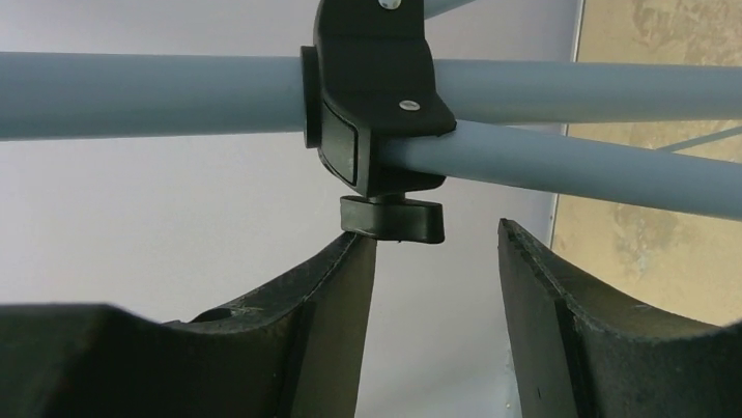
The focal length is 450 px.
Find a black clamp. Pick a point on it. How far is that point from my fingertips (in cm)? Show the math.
Where the fingertips would meet: pixel (433, 255), depth ≈ 14.8 cm
Black clamp: pixel (374, 102), depth ≈ 10.6 cm
Forward = object depth − fingertip depth = 10.6 − 14.8 = -4.2 cm
Right of the fingertips ≈ -1.3 cm
Down from the fingertips ≈ -4.3 cm
Distance = √(forward² + right² + down²) = √((-4.2)² + (-1.3)² + (-4.3)²) = 6.1 cm
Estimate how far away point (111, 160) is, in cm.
45.1
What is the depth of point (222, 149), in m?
0.483
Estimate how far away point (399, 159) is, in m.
0.105
